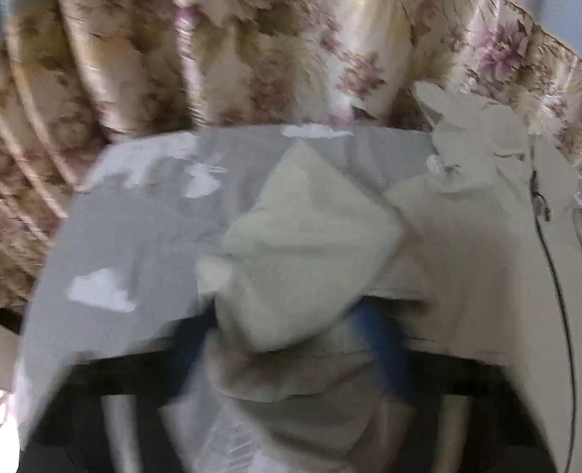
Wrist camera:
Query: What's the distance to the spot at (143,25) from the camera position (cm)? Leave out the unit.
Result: 21.8
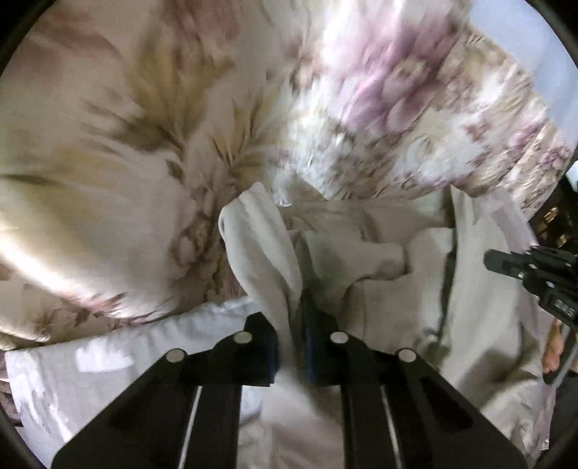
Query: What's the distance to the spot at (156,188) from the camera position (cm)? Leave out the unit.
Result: 9.8
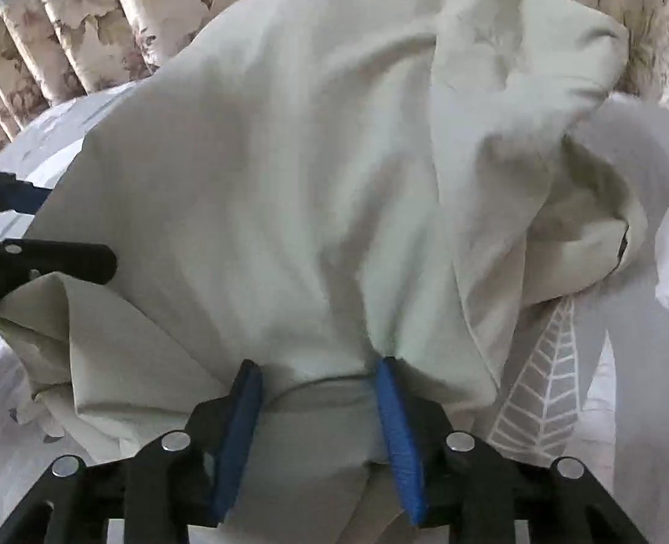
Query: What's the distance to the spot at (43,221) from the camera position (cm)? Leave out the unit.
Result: 13.8
